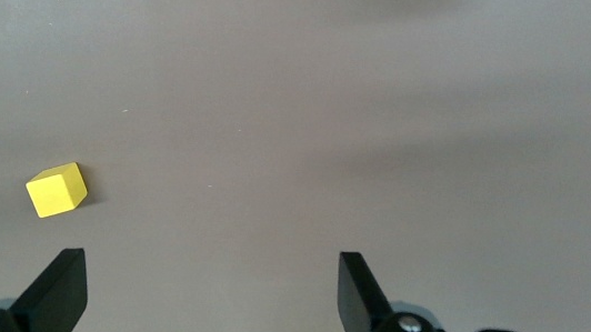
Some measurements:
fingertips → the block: 429 millimetres
